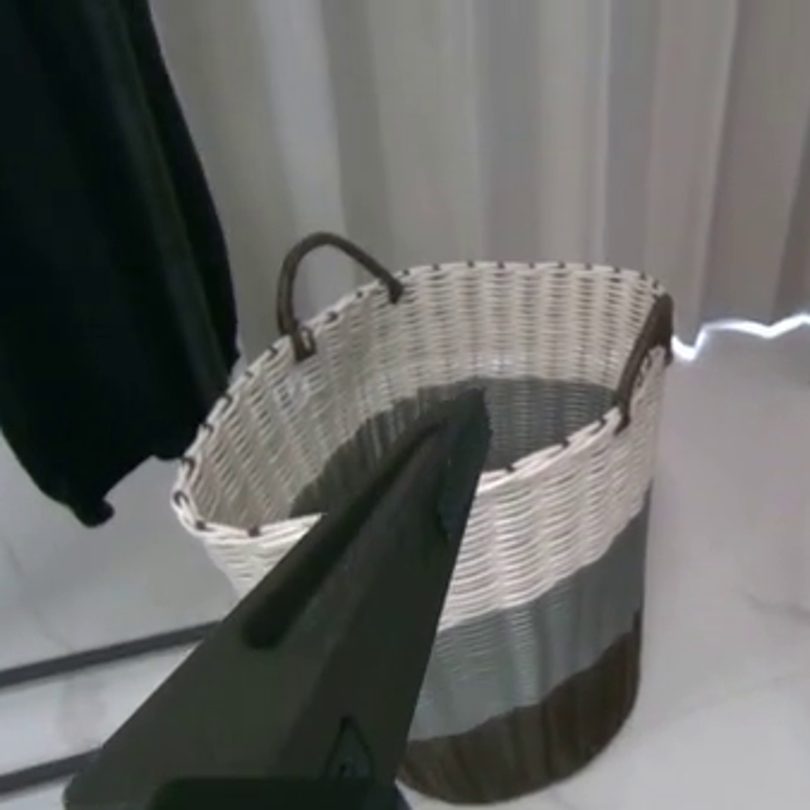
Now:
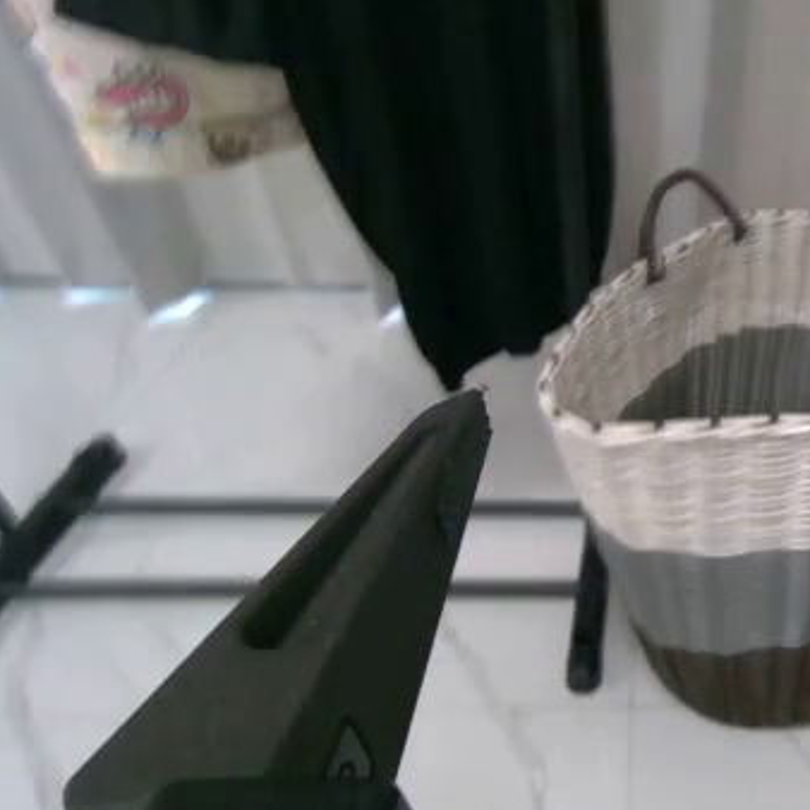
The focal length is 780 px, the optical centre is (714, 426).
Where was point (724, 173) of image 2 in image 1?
[373, 234]
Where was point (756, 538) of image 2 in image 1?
[464, 605]
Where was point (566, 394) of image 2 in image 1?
[215, 498]
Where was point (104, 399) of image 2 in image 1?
out of view
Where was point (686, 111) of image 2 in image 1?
[320, 167]
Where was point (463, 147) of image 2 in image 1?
[15, 233]
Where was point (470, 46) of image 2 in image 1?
out of view
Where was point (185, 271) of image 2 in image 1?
out of view
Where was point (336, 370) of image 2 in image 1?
out of view
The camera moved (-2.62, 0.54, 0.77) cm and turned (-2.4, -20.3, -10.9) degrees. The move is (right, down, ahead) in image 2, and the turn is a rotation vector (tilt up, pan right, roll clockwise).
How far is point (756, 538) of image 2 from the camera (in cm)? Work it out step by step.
Match in image 1: (464, 605)
Lens distortion: small
Corrected for the turn = (464, 605) rotated by (2.4, 20.3, 10.9) degrees = (723, 540)
Parallax in x = 723 - 756 = -33 px
Pixels from centre = 723 - 714 = 9 px
Depth = (focal length * move right - pixels from centre * move ahead) / parallax = (780 * (-2.62) - 9 * 0.77) / (-33) = (-2043.6 - 6.93) / (-33) = -2050.53 / (-33) = 62.1 cm
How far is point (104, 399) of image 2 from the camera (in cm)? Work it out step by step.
Match in image 1: out of view, so can't triangulate
Estimated depth ~ 120.8 cm
